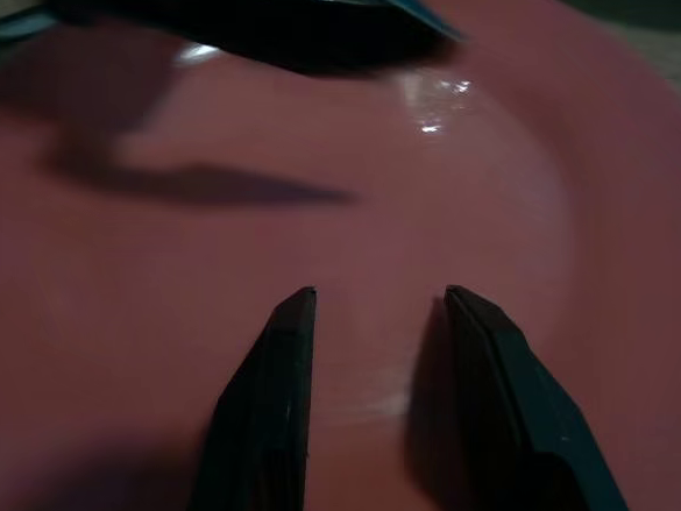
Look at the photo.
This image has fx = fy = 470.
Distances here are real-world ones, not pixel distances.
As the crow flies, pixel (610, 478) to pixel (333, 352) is 5.3 cm.
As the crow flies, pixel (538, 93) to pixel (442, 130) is 3.2 cm.
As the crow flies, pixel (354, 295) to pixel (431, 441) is 3.6 cm.
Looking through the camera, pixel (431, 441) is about 9.2 cm away.
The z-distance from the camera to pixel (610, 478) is 6.7 cm.
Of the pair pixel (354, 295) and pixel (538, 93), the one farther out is pixel (538, 93).
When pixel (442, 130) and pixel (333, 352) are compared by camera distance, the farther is pixel (442, 130).
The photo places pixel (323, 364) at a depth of 10.0 cm.
